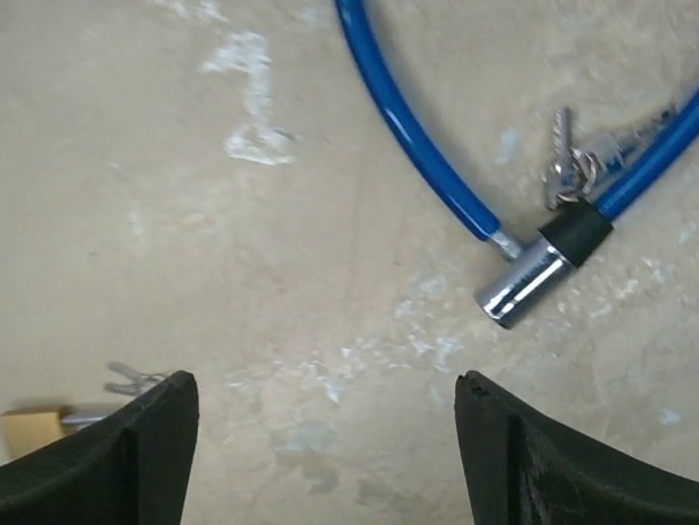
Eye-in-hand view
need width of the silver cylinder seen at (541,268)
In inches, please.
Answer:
It's about 0.7 inches across.
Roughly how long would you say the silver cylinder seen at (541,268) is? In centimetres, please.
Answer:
Probably 3.9 centimetres.
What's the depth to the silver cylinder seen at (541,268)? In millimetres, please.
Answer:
It's 237 millimetres away.
